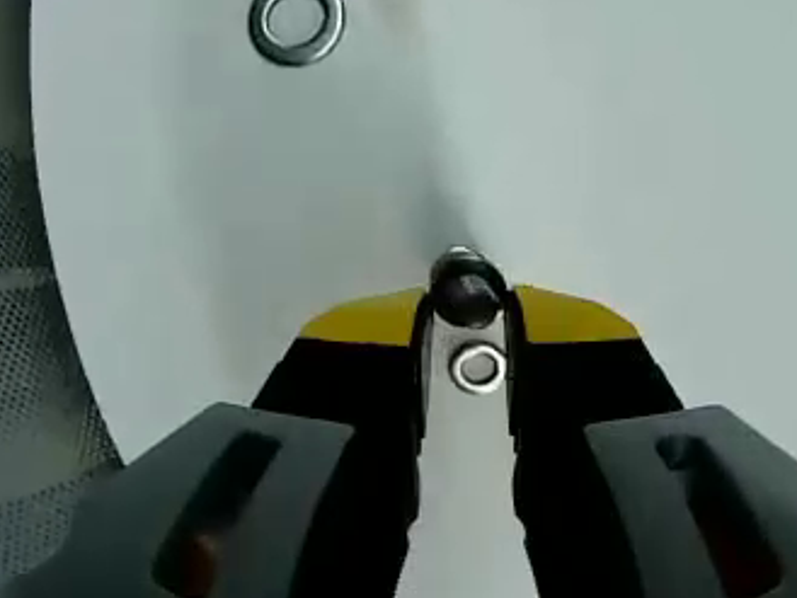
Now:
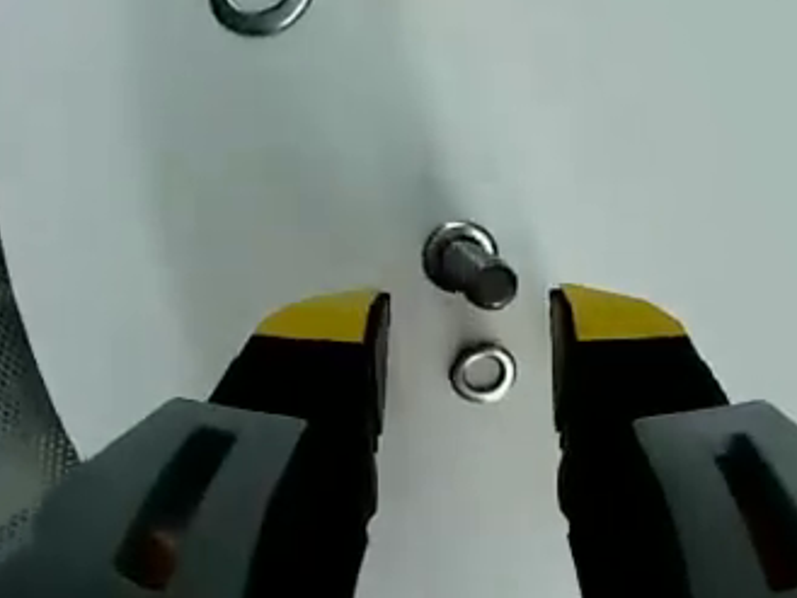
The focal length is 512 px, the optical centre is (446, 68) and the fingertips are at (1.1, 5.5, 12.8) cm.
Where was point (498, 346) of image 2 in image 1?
[491, 345]
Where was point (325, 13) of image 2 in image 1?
[354, 49]
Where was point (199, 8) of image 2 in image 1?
[239, 38]
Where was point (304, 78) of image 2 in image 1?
[330, 108]
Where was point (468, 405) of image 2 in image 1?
[465, 396]
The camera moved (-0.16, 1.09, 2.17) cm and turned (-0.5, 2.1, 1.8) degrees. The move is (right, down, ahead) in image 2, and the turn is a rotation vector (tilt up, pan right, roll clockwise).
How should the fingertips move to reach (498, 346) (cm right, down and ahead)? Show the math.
Same point in image 1: (491, 345)
Lens distortion: too large to triangulate
Depth ≈ 13.9 cm
Right of the camera ≈ 1.6 cm
Down from the camera ≈ 8.5 cm
Offset = (right, down, depth) − fingertips = (1.6, 8.5, 13.9) − (1.1, 5.5, 12.8) = (0.5, 3.0, 1.1) cm
Is that point where the fingertips would close? no
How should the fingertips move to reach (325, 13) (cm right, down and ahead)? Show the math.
Same point in image 1: (354, 49)
Lens distortion: small
Without the rotation = (354, 49) rotated by (0.5, -2.1, -1.8) degrees = (334, 48)
Disparity in y = 48 − 13 = 35 px
Pixels from centre = 48 − 68 = -20 px
Depth = (focal length × move down − pixels from centre × move ahead) ÷ disparity = (512 × 1.09 − (-20) × 2.17) ÷ 35 = (558.08 − (-43.4)) ÷ 35 = 601.48 ÷ 35 = 17.2 cm
Right of the camera = (x − centre x) × depth ÷ focal length = (325 − 446) × 17.2 ÷ 512 = -4.1 cm
Down from the camera = (y − centre y) × depth ÷ focal length = (13 − 68) × 17.2 ÷ 512 = -1.8 cm
Offset = (right, down, depth) − fingertips = (-4.1, -1.8, 17.2) − (1.1, 5.5, 12.8) = (-5.2, -7.3, 4.4) cm
Is that point where the fingertips would close? no
